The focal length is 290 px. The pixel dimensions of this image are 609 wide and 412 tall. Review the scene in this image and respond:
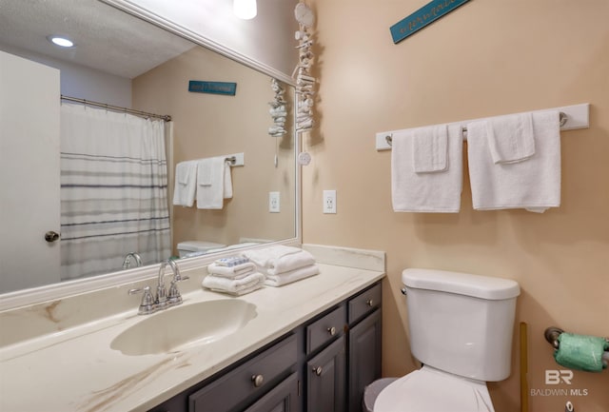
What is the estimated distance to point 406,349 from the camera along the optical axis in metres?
1.43

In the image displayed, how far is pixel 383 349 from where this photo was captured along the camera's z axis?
1.51 m

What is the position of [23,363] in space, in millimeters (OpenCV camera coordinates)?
(-689, 387, 699)

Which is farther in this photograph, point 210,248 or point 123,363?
point 210,248

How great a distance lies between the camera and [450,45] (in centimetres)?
130

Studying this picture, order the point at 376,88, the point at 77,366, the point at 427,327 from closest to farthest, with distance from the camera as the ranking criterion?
the point at 77,366 < the point at 427,327 < the point at 376,88

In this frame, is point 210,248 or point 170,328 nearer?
point 170,328

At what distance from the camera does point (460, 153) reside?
1186mm

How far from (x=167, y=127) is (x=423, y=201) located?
45.7 inches

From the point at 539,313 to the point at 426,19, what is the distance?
138 centimetres

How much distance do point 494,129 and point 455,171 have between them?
20 cm

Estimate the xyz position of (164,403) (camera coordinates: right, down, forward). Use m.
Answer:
(-0.29, 0.42, 0.60)

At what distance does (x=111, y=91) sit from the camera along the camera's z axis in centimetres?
105

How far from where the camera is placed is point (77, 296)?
2.95 feet

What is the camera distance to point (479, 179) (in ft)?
3.71

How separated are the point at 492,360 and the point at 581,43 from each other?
1221 mm

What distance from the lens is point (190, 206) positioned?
1.34 meters

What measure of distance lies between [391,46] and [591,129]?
91 centimetres

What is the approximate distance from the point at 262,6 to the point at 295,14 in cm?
20

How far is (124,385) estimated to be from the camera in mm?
602

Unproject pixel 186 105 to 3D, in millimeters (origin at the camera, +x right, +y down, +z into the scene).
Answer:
(-544, -463, 1311)

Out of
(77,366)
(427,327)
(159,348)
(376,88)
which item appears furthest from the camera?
(376,88)
